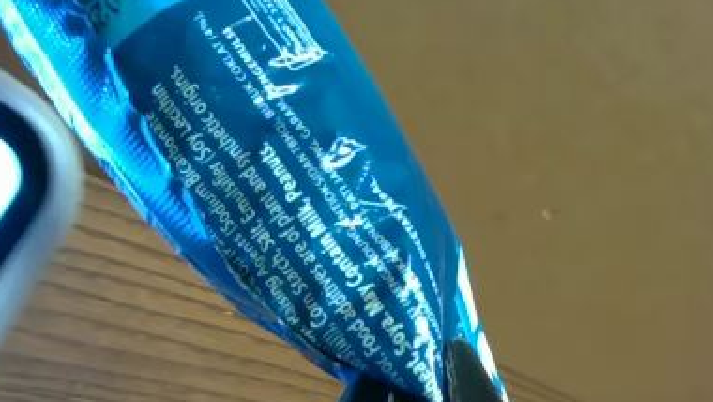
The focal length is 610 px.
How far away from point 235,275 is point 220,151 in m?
0.017

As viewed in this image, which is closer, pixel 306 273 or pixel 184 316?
pixel 306 273

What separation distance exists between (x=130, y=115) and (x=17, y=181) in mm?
67

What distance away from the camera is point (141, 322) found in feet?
0.783

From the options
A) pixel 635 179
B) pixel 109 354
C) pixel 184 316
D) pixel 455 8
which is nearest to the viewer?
pixel 455 8

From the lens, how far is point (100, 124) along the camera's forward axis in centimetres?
8.9

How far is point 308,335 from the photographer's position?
0.084 m

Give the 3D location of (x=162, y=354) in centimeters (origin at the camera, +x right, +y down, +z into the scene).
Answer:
(-7.1, 5.6, 23.9)

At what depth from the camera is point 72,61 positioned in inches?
3.50

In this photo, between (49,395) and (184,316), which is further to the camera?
(184,316)

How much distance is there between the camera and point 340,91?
0.282 feet

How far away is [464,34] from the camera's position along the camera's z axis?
0.209 m

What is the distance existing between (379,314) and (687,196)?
0.262 m

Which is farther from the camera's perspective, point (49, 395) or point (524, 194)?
point (524, 194)

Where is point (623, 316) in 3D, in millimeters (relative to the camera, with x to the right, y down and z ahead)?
(177, 76, 392)

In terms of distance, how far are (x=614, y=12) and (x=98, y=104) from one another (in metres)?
0.175

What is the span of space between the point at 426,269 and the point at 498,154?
0.189 m

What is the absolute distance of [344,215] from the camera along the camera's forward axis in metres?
0.083

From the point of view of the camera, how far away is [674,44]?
209mm

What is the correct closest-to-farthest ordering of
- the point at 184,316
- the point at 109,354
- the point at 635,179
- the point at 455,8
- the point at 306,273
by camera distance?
the point at 306,273 < the point at 455,8 < the point at 109,354 < the point at 184,316 < the point at 635,179

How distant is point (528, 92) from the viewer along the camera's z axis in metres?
0.232

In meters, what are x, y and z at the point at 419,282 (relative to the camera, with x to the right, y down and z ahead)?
(0.009, 0.011, 0.083)

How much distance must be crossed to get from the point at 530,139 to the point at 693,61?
7.1cm
